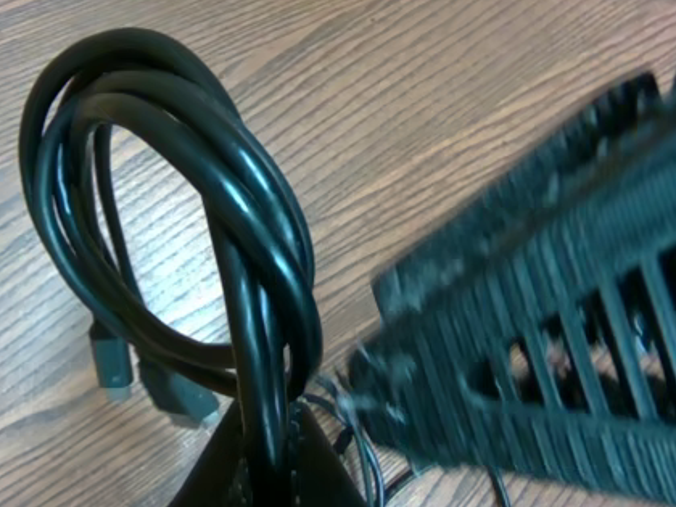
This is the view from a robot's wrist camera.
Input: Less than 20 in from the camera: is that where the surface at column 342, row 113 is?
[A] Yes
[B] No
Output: A
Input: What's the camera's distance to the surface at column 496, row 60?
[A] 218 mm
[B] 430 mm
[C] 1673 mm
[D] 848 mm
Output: B
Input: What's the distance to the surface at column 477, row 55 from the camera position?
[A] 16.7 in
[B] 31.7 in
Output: A
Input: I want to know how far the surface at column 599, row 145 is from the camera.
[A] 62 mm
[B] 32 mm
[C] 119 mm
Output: C
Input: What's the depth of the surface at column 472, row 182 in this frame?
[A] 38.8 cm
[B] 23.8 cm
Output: A
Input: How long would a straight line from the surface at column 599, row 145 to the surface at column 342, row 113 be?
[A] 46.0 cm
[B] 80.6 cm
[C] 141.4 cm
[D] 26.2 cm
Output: D
